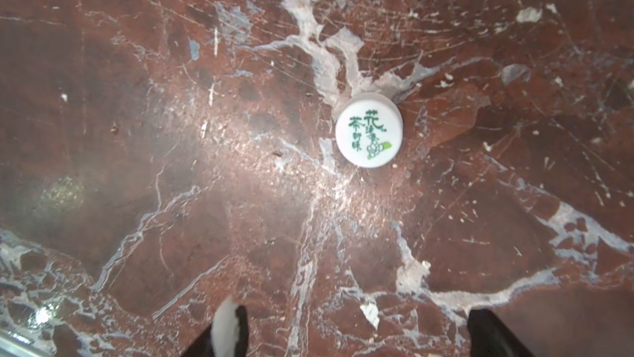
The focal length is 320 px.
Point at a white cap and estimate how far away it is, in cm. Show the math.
Location: (369, 125)
Edges: (368, 93), (368, 167)
Apparent size = 167 - 93 = 74 px
Physical size ≈ 3.1 cm
Depth = focal length · physical size / apparent size = 320 · 3.1 / 74 = 13.4 cm
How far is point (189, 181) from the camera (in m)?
0.17
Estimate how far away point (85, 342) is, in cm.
21.6
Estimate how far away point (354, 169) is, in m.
0.16
